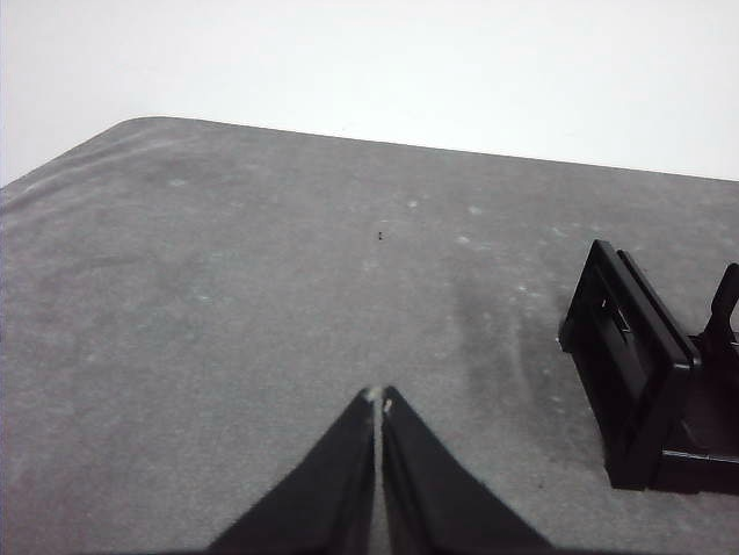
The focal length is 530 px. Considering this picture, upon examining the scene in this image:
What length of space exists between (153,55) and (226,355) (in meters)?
0.507

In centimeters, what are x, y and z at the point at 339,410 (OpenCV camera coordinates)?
(-1.6, 7.2, 28.6)

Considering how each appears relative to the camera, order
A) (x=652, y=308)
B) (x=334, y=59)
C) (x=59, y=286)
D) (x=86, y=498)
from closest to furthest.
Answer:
(x=86, y=498) < (x=652, y=308) < (x=59, y=286) < (x=334, y=59)

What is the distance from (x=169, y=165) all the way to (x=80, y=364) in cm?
32.5

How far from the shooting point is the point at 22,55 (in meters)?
0.673

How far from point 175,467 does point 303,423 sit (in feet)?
0.209

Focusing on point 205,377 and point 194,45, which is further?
point 194,45

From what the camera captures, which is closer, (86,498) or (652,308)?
(86,498)

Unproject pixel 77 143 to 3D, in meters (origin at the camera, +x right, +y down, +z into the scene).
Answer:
(-0.399, -0.183, 0.730)

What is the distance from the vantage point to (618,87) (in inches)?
25.34

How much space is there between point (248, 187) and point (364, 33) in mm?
249

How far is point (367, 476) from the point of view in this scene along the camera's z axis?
0.102 meters

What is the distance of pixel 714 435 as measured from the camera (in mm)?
292

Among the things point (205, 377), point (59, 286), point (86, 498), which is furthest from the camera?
point (59, 286)

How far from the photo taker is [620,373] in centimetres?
27.1

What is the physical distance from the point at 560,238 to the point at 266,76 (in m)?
0.414

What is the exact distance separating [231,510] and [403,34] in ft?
1.859

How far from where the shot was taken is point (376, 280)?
40.6cm

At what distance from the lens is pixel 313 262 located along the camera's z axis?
42.1 cm

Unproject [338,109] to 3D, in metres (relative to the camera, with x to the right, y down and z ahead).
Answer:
(-0.040, -0.216, 0.682)

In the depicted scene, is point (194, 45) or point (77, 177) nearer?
point (77, 177)

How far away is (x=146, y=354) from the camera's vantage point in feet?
1.028

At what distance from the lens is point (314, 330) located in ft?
1.135
